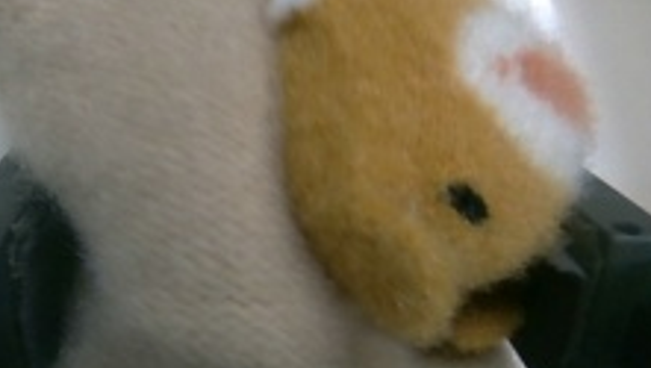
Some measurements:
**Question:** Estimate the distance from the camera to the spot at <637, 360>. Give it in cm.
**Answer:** ~8.2 cm.

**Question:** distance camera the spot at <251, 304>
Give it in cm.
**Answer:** ~6.6 cm.

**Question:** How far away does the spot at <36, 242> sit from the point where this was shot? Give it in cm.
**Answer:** ~7.3 cm.

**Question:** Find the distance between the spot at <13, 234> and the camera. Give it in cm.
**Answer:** ~6.9 cm.

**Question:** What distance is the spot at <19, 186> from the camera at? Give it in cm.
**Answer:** ~7.9 cm.

